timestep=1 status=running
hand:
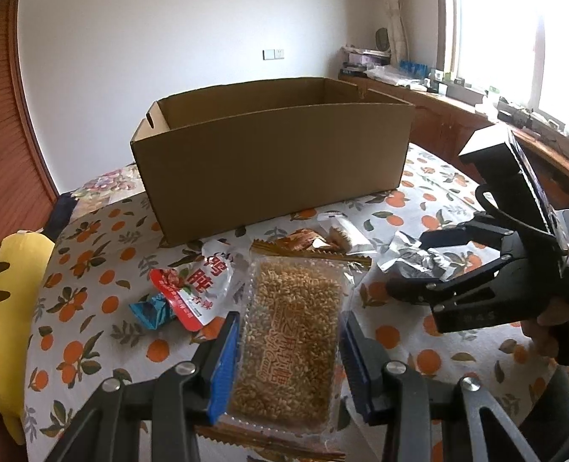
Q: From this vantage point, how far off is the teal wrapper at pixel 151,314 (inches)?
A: 7.0 in
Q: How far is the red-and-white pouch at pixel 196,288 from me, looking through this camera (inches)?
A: 8.1 in
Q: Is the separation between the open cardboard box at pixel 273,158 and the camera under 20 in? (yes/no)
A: yes
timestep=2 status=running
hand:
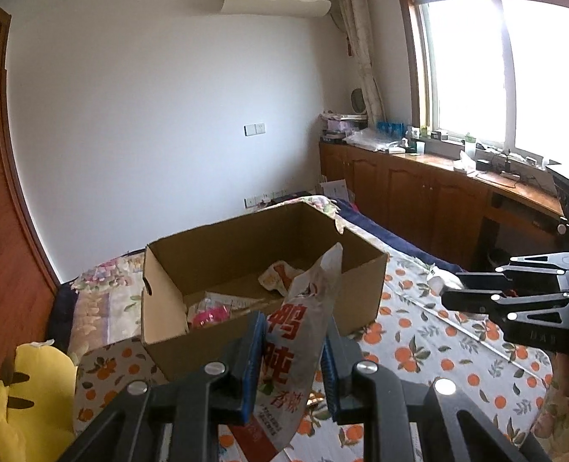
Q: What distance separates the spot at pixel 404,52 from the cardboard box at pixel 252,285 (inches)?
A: 81.3 in
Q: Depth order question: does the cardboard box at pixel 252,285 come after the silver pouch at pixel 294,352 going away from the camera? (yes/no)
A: yes
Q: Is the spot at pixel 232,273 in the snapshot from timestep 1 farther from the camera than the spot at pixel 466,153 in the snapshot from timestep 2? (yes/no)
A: no
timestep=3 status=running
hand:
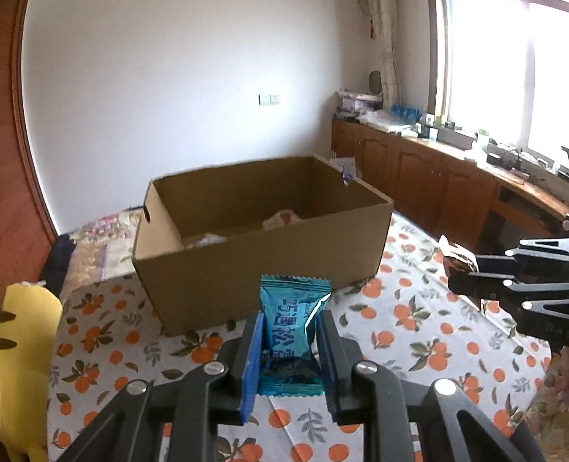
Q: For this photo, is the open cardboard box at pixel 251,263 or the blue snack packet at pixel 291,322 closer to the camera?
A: the blue snack packet
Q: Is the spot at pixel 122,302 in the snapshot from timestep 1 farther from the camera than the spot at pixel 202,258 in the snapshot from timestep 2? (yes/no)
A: no
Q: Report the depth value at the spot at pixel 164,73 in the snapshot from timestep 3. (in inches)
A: 57.8 in
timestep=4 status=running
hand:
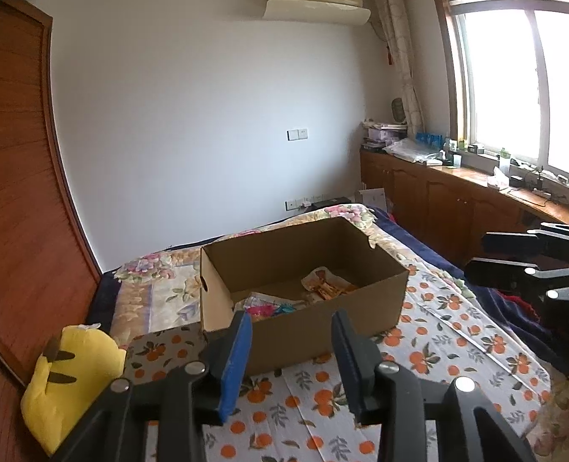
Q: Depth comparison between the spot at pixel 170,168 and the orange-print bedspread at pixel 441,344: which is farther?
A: the spot at pixel 170,168
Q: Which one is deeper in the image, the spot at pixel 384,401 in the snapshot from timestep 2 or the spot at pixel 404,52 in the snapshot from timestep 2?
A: the spot at pixel 404,52 in the snapshot from timestep 2
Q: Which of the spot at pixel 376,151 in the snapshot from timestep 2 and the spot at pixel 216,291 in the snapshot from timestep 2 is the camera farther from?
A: the spot at pixel 376,151 in the snapshot from timestep 2
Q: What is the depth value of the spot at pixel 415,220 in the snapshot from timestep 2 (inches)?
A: 61.0 in
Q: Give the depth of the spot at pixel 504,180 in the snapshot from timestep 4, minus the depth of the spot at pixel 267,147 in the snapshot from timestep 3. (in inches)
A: -41.1 in
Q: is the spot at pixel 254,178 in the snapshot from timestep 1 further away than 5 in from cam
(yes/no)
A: yes
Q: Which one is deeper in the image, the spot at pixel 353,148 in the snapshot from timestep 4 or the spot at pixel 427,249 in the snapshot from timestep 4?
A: the spot at pixel 353,148 in the snapshot from timestep 4
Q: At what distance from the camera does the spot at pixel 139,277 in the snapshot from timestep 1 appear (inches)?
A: 9.0 in
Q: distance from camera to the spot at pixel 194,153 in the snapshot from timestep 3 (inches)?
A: 73.6 in
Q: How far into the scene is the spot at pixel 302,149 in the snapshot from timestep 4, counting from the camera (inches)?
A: 83.1 in
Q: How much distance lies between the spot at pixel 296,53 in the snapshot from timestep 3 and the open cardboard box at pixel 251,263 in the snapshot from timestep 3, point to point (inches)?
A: 83.5 in
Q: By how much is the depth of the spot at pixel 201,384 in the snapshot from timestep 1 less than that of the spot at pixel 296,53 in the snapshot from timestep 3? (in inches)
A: 66.8 in
